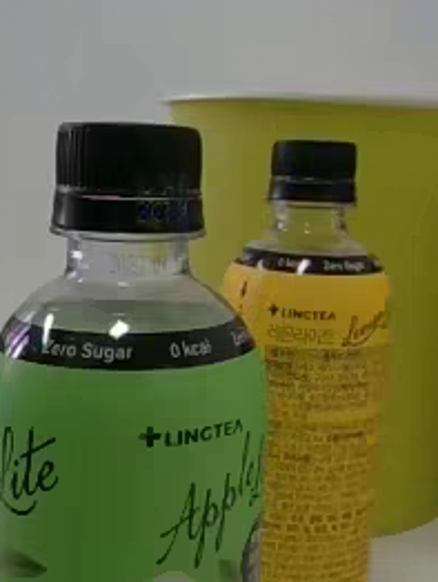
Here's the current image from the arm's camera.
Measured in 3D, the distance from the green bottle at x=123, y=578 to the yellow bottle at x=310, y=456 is fifteen centimetres.
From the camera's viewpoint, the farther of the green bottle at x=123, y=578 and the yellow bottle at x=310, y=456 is the yellow bottle.
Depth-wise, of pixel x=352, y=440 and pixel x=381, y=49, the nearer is pixel x=352, y=440.
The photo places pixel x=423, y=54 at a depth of fifty-nine centimetres.
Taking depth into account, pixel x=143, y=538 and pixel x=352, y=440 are fifteen centimetres apart.
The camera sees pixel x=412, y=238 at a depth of forty-four centimetres.
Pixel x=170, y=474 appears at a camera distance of seventeen centimetres.
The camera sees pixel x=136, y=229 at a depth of eighteen centimetres.
